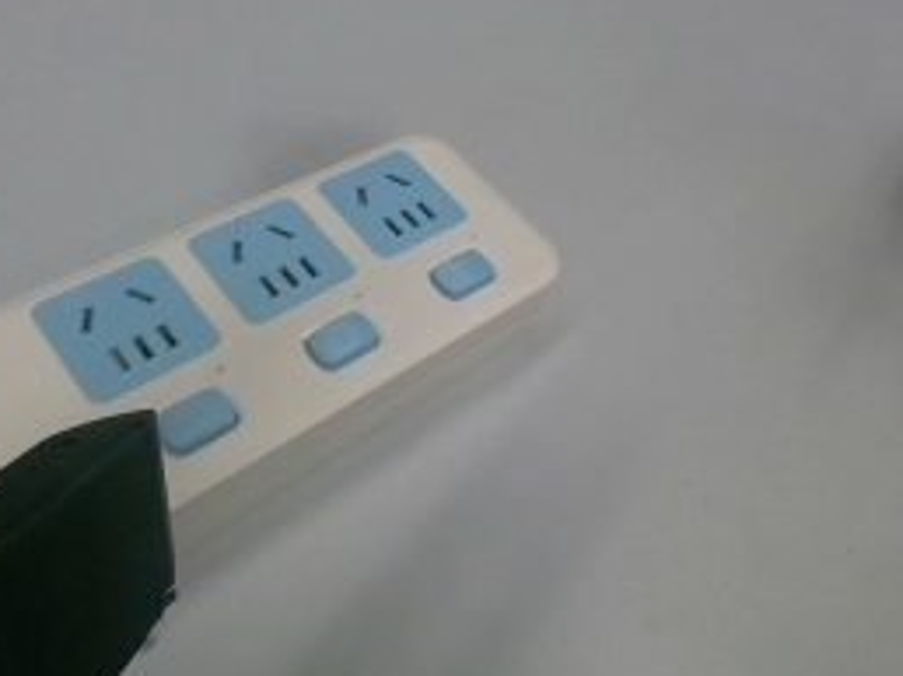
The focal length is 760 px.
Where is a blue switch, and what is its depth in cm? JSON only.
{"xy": [348, 338], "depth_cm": 19.9}
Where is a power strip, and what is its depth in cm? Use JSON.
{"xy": [264, 327], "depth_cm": 19.5}
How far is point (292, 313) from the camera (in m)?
0.20
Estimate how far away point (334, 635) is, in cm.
18.6
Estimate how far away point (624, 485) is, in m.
0.23
